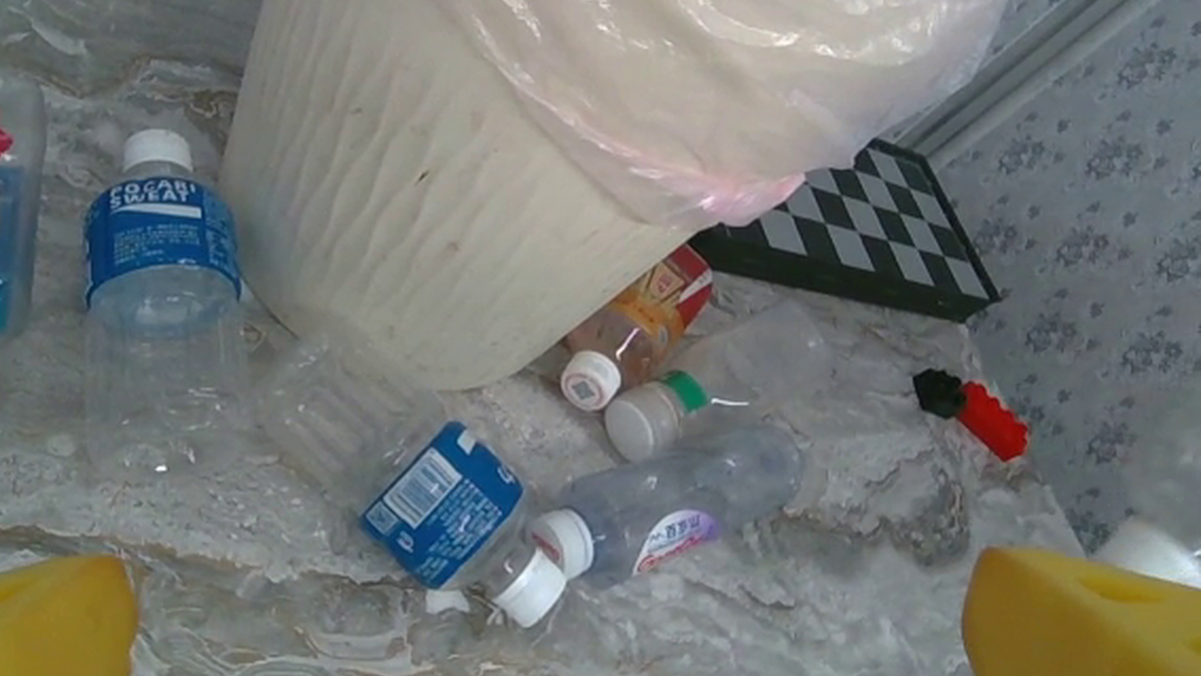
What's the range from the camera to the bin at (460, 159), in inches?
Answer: Around 11.8 inches
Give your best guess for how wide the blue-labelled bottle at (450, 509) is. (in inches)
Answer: Around 2.4 inches
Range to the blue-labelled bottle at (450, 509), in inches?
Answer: Around 13.6 inches
